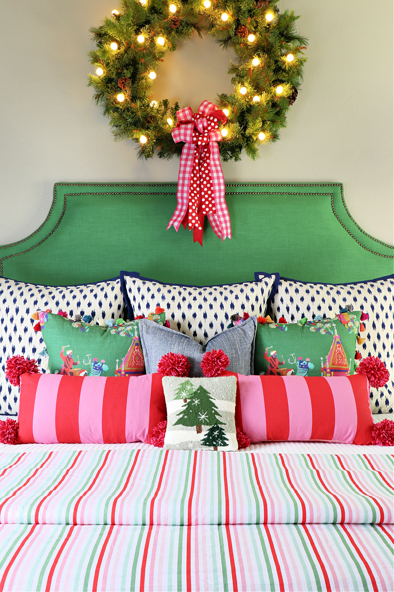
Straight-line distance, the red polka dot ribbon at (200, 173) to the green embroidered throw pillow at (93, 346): 3.4 feet.
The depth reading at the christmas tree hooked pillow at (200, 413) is 6.3 feet.
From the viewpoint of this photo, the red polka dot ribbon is 8.6 feet away.
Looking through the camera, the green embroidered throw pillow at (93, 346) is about 7.1 feet away.
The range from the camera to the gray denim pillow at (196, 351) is 7.0 feet.
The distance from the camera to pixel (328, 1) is 8.8 feet.
